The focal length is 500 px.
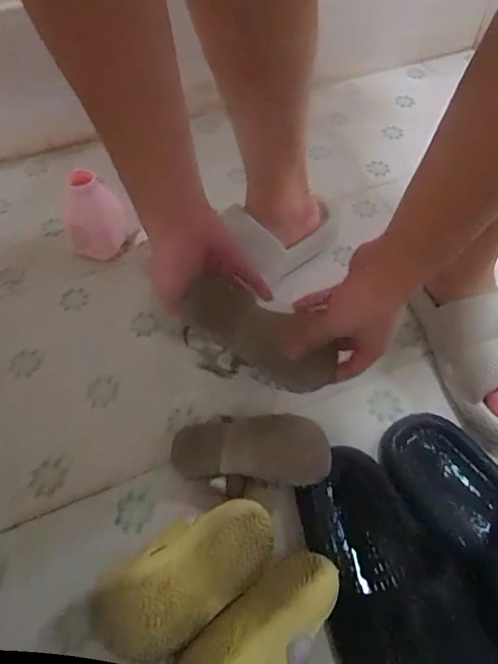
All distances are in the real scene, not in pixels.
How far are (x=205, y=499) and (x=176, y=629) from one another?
11.9 cm

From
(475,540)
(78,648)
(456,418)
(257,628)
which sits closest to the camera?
(257,628)

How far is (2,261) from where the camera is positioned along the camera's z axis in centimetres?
67.8

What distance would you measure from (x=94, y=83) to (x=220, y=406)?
0.357 metres

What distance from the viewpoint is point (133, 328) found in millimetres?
637

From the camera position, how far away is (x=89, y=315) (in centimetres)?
64.5

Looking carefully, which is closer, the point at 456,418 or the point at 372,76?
the point at 456,418

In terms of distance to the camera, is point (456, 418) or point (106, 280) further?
point (106, 280)

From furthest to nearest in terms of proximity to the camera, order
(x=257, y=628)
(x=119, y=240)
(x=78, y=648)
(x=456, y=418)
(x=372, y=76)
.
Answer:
(x=372, y=76), (x=119, y=240), (x=456, y=418), (x=78, y=648), (x=257, y=628)

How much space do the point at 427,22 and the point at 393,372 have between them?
0.598 m

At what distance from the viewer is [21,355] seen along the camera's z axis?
61.0 centimetres

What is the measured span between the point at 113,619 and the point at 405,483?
0.986 ft

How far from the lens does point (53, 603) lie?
1.520 ft

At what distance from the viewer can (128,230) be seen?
2.267 feet

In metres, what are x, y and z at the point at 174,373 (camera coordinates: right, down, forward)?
(-0.089, 0.050, 0.601)

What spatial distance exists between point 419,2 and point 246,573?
2.839 ft

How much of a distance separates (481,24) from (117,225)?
0.651 m

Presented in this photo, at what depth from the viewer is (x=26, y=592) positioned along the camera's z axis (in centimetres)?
47.0

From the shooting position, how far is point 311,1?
415mm

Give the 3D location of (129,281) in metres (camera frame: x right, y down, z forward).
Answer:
(-0.161, -0.069, 0.667)

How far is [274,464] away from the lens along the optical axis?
48.8 centimetres

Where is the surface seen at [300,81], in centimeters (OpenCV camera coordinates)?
(5.1, -24.6, 47.9)

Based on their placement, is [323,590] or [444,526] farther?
[444,526]
